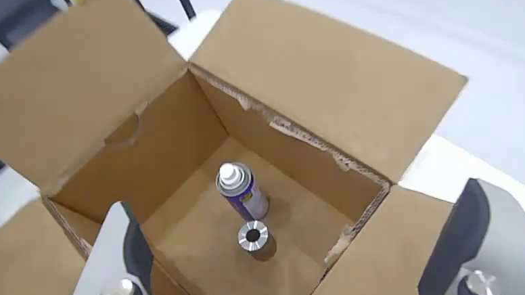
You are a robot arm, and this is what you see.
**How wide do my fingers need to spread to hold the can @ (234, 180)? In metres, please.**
0.040 m

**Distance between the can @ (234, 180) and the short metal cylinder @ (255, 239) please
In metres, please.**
0.085 m

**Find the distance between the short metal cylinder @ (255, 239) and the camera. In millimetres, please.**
407 mm

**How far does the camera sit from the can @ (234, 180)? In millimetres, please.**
372 mm

